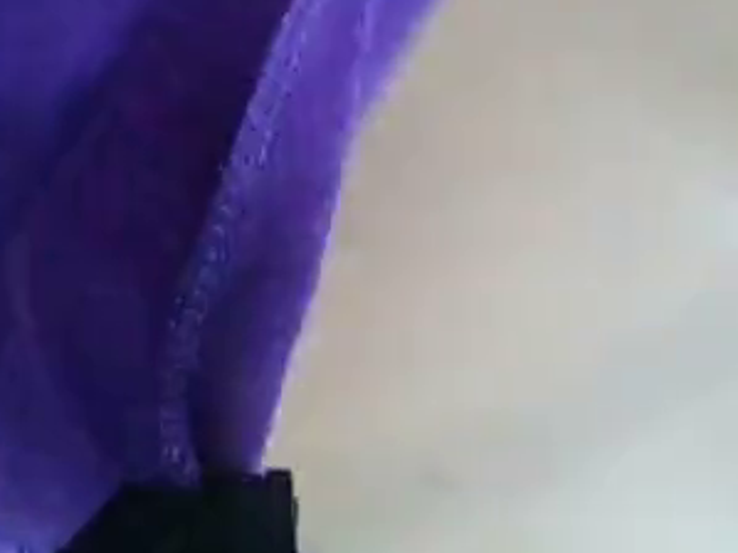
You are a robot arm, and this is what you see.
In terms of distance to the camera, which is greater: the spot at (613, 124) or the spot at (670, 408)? spot at (670, 408)
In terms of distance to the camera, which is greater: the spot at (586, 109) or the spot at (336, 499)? spot at (336, 499)
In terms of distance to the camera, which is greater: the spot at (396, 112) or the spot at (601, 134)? spot at (601, 134)
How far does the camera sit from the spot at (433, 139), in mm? 272
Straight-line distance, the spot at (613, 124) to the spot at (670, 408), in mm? 220
